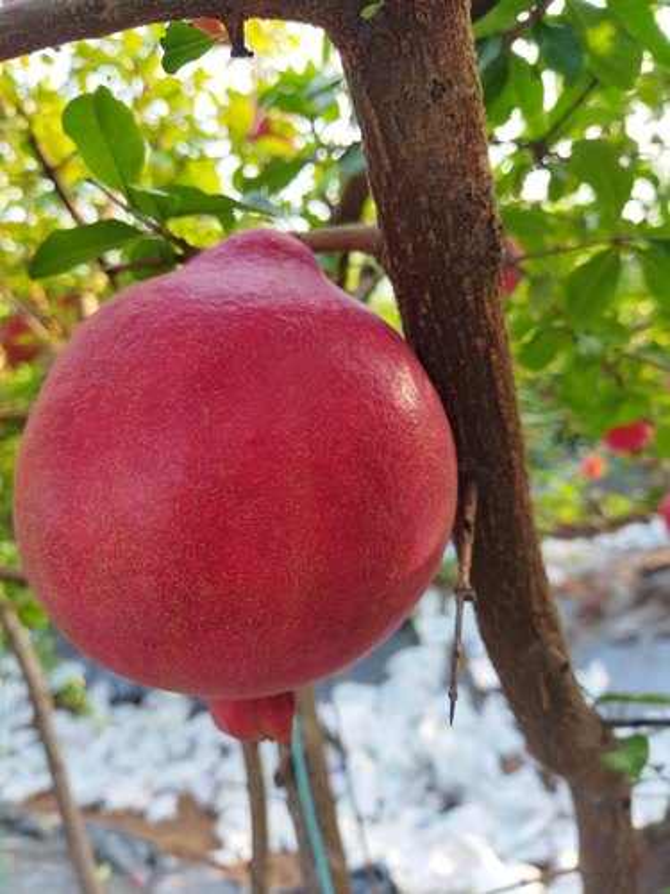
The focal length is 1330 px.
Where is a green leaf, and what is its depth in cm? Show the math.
Location: (79, 245)
Edge pixels: (29, 269), (134, 227)
Apparent size = sqrt((134 - 29)^2 + (269 - 227)^2) = 113 px
Real size: about 2.8 cm
Distance from the camera = focal length * real size / apparent size = 1330 * 2.8 / 113 = 33.0 cm
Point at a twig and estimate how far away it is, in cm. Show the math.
Location: (463, 583)
Edge pixels: (451, 723), (470, 480)
Apparent size = sqrt((470 - 451)^2 + (723 - 480)^2) = 244 px
Real size: about 5.6 cm
Distance from the camera = focal length * real size / apparent size = 1330 * 5.6 / 244 = 30.5 cm
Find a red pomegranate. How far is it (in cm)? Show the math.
Location: (233, 476)
Edge pixels: (140, 680), (326, 279)
Apparent size = sqrt((326 - 140)^2 + (680 - 279)^2) = 442 px
Real size: about 9.0 cm
Distance from the camera = focal length * real size / apparent size = 1330 * 9.0 / 442 = 27.1 cm
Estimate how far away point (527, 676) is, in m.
0.38
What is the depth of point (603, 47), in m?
0.36
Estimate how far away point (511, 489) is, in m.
0.34
